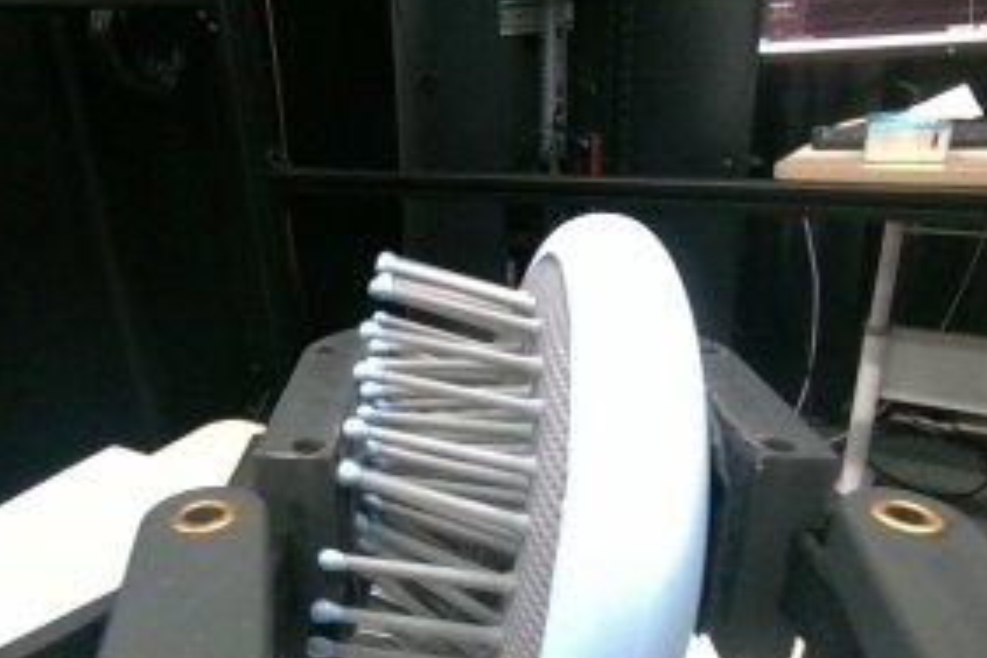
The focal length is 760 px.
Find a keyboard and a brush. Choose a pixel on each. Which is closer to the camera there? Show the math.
Keyboard: pixel (974, 134), depth: about 106.1 cm
Brush: pixel (589, 502), depth: about 7.3 cm
Depths: 7.3 < 106.1
Closer to the camera: brush
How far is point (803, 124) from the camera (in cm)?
164.5
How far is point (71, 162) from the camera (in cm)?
120.8
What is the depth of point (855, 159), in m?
1.072
